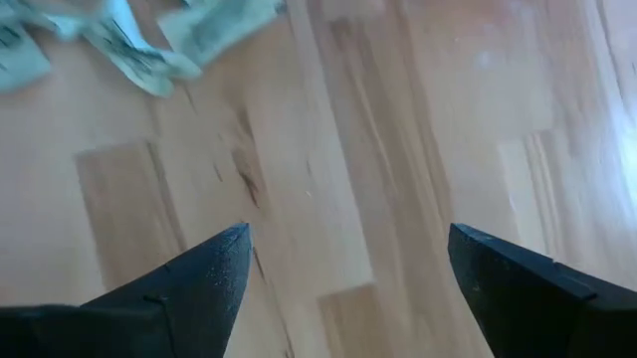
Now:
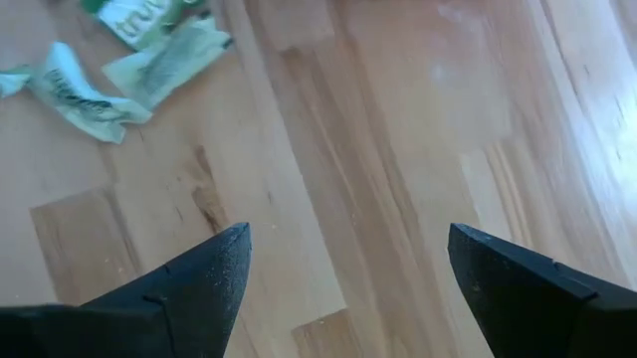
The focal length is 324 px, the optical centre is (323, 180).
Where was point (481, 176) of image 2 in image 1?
[517, 165]
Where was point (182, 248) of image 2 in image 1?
[219, 207]
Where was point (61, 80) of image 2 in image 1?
[114, 28]
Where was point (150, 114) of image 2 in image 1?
[199, 71]
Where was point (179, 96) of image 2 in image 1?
[227, 57]
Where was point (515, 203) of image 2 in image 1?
[548, 195]
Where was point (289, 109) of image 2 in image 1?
[334, 80]
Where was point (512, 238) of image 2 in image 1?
[542, 229]
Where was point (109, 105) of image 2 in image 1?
[160, 59]
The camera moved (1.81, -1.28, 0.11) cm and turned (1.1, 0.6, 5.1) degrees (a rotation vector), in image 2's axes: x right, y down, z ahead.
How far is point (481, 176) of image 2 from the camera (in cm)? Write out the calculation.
Match in image 1: (517, 165)
Lens distortion: small
Corrected for the turn = (517, 165) rotated by (-1.1, -0.6, -5.1) degrees = (510, 154)
Disparity in x = 510 - 481 = 29 px
Pixels from centre = 510 - 323 = 187 px
Depth = (focal length * move right - pixels from centre * move ahead) / disparity = (324 * 1.81 - 187 * 0.11) / 29 = (586.44 - 20.57) / 29 = 565.87 / 29 = 19.5 cm
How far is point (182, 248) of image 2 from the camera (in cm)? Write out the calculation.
Match in image 1: (219, 207)
Lens distortion: small
Corrected for the turn = (219, 207) rotated by (-1.1, -0.6, -5.1) degrees = (218, 223)
Disparity in x = 218 - 182 = 36 px
Pixels from centre = 218 - 323 = -105 px
Depth = (focal length * move right - pixels from centre * move ahead) / disparity = (324 * 1.81 - (-105) * 0.11) / 36 = (586.44 - (-11.55)) / 36 = 597.99 / 36 = 16.6 cm
